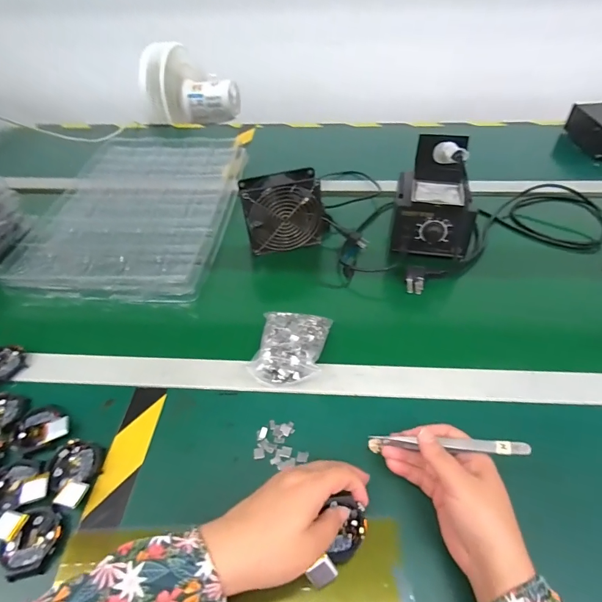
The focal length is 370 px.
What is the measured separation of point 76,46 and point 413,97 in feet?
4.784

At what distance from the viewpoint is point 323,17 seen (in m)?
1.698

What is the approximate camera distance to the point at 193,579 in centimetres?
23.4

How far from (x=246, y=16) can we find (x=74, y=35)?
728 millimetres

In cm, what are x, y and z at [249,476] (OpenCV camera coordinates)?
(-5.2, 17.6, 37.3)

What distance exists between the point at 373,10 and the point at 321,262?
157.1 cm

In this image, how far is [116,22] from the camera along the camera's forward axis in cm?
157.4

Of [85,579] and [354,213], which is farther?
[354,213]

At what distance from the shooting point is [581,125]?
877 millimetres

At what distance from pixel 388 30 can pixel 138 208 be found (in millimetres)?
1564

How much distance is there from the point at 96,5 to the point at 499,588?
210.0 cm

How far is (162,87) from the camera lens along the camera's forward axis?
3.483 ft

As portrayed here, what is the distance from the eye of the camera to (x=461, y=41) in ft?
5.031

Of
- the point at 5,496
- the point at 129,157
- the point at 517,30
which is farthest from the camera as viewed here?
the point at 517,30

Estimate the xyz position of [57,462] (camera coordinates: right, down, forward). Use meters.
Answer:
(-0.250, 0.166, 0.381)

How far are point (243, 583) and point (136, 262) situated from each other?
499 millimetres

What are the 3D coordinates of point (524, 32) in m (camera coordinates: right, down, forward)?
(0.825, -0.989, 1.369)

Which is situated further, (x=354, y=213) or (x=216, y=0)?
(x=216, y=0)

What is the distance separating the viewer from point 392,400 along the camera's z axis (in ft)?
1.400

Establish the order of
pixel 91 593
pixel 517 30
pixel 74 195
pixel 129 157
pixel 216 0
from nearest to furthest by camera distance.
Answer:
pixel 91 593 < pixel 74 195 < pixel 129 157 < pixel 517 30 < pixel 216 0

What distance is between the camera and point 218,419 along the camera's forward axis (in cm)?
41.2

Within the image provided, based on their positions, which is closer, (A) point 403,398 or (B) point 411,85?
(A) point 403,398

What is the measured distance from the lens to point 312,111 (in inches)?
75.30
